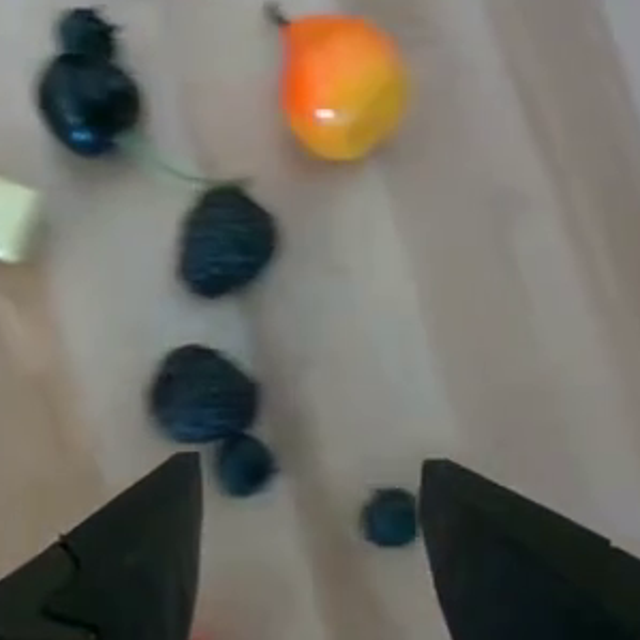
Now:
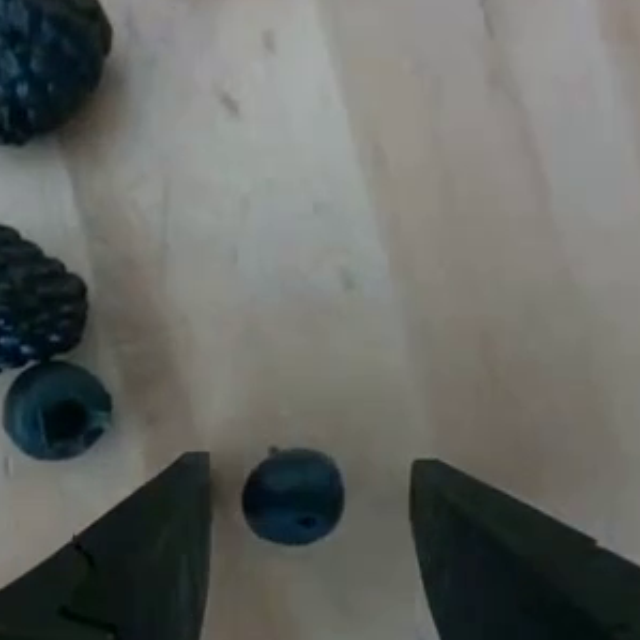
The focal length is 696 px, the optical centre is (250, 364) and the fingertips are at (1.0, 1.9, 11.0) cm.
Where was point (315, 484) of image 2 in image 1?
[403, 510]
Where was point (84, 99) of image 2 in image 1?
[259, 270]
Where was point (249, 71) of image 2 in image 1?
[352, 250]
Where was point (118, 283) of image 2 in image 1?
[274, 383]
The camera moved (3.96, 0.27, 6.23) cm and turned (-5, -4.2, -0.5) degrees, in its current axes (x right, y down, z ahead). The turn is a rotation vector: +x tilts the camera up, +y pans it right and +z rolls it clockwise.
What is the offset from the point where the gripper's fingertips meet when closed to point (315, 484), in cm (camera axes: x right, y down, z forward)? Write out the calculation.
Match in image 1: (403, 510)
Lens distortion: small
Corrected for the turn = (403, 510) rotated by (5, 4.2, 0.5) degrees = (454, 451)
Disparity in x = 454 − 315 = 139 px
Pixels from centre = 454 − 250 = 204 px
Depth = (focal length × move right − pixels from centre × move ahead) ÷ disparity = (696 × 3.96 − 204 × 6.23) ÷ 139 = (2756.16 − 1270.92) ÷ 139 = 1485.24 ÷ 139 = 10.7 cm
Right of the camera = (x − centre x) × depth ÷ focal length = (315 − 250) × 10.7 ÷ 696 = 1.0 cm
Down from the camera = (y − centre y) × depth ÷ focal length = (484 − 364) × 10.7 ÷ 696 = 1.8 cm
Offset = (right, down, depth) − fingertips = (1.0, 1.8, 10.7) − (1.0, 1.9, 11.0) = (0.0, -0.1, -0.3) cm
Between the fingers? yes
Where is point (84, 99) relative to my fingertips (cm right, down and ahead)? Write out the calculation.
Match in image 1: (259, 270)
Lens distortion: small
Corrected for the turn = (259, 270) rotated by (5, 4.2, 0.5) degrees = (312, 207)
Disparity in x = 312 − 84 = 228 px
Pixels from centre = 312 − 250 = 62 px
Depth = (focal length × move right − pixels from centre × move ahead) ÷ disparity = (696 × 3.96 − 62 × 6.23) ÷ 228 = (2756.16 − 386.26) ÷ 228 = 2369.9 ÷ 228 = 10.4 cm
Right of the camera = (x − centre x) × depth ÷ focal length = (84 − 250) × 10.4 ÷ 696 = -2.5 cm
Down from the camera = (y − centre y) × depth ÷ focal length = (99 − 364) × 10.4 ÷ 696 = -4.0 cm
Offset = (right, down, depth) − fingertips = (-2.5, -4.0, 10.4) − (1.0, 1.9, 11.0) = (-3.5, -5.9, -0.6) cm
Between the fingers? no
